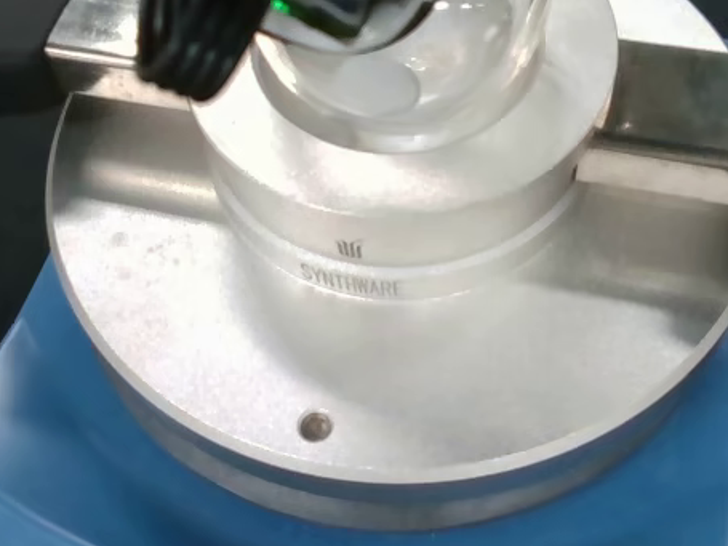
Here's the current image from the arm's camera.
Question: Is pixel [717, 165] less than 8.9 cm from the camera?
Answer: no

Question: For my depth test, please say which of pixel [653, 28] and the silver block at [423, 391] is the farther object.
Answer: pixel [653, 28]

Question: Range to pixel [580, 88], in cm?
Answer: approximately 16.7 cm

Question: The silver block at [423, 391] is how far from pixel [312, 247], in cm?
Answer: approximately 3.2 cm

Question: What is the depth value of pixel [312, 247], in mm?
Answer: approximately 173 mm

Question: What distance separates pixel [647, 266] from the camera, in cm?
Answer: approximately 18.1 cm

